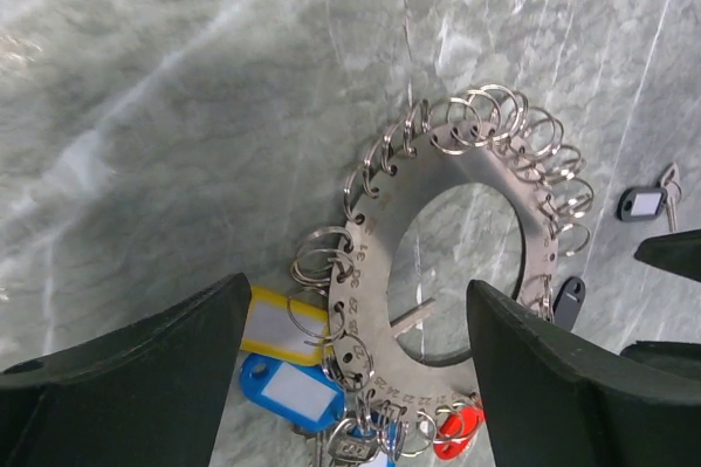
If the image were rotated 180 degrees, which side of the yellow-edged tag near (281, 325) would the red tag near (459, 426) be on, left or right? -> Left.
If the arm must stay on the far side of the yellow-edged tag near (281, 325) from the red tag near (459, 426), which side of the yellow-edged tag near (281, 325) should it be on, right or left? -> Left.
If the image is covered over from the top downward, is the red tag near (459, 426) hidden before the yellow-edged tag near (281, 325)? -> No.
